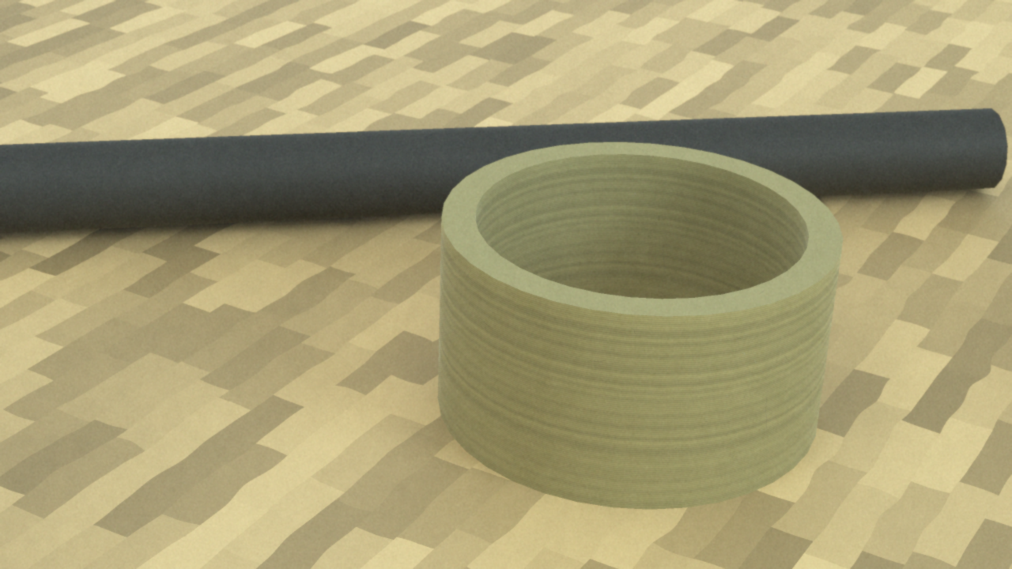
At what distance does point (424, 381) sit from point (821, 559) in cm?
10.9

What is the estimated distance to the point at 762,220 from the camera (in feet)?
1.372

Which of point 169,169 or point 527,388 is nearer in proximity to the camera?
point 527,388

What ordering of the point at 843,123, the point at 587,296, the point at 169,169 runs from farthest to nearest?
the point at 843,123
the point at 169,169
the point at 587,296

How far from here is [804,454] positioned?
398mm

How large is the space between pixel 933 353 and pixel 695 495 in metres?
0.099

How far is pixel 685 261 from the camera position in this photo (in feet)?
1.438

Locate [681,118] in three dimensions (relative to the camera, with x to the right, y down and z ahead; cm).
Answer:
(5.9, -5.6, 57.9)

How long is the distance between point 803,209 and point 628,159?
0.049m

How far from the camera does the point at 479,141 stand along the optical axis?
0.493 metres

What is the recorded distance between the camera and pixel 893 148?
1.680 feet

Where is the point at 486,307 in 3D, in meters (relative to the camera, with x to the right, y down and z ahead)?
(-0.004, 0.005, 0.372)

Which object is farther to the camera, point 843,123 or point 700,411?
point 843,123

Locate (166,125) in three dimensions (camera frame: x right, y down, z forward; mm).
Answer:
(-110, -51, 558)

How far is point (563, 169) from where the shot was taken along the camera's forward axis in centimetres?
42.6

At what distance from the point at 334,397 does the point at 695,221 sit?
100 mm

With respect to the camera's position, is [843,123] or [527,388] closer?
[527,388]

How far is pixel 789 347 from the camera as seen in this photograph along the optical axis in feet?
1.219

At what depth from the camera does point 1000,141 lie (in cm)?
51.8

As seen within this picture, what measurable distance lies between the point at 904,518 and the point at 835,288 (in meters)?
0.053

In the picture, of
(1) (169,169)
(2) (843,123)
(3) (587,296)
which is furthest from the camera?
(2) (843,123)

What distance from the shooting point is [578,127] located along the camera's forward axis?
0.502m

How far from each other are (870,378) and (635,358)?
3.78 inches
